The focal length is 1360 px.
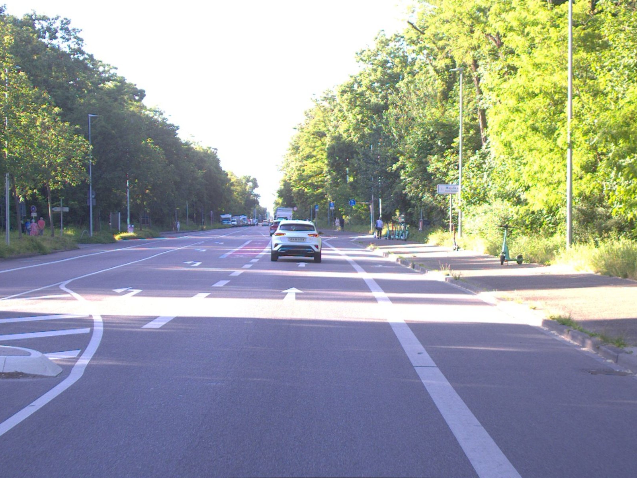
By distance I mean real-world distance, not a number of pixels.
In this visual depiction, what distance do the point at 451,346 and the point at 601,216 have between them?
24772 mm

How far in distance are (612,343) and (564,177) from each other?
27726 millimetres

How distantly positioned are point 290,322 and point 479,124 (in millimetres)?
59396

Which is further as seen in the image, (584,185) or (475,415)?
(584,185)

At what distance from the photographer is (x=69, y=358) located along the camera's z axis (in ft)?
48.2

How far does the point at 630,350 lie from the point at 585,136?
974 inches

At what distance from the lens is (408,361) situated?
14913 mm

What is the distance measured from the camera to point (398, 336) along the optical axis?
18061mm

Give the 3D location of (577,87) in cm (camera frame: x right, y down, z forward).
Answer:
(791, -459, 4167)

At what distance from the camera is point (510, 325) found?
65.5 ft

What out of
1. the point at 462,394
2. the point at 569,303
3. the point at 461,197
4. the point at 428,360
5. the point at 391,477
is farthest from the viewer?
the point at 461,197

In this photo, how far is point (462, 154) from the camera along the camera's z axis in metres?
76.0

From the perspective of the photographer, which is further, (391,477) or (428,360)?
(428,360)

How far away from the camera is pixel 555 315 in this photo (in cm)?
2056

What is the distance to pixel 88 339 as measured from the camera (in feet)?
55.3

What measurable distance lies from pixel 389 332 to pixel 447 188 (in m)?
53.7

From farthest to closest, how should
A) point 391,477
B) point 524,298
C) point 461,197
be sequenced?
point 461,197 > point 524,298 > point 391,477

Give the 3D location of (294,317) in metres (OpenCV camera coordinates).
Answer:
(-0.37, 1.20, 20.88)

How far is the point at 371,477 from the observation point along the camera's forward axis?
8.21 meters

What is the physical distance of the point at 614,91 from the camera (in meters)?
42.0

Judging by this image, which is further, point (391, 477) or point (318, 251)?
point (318, 251)

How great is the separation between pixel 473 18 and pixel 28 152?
67.3 feet

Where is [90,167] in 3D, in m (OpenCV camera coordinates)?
(-12.65, -3.97, 75.90)
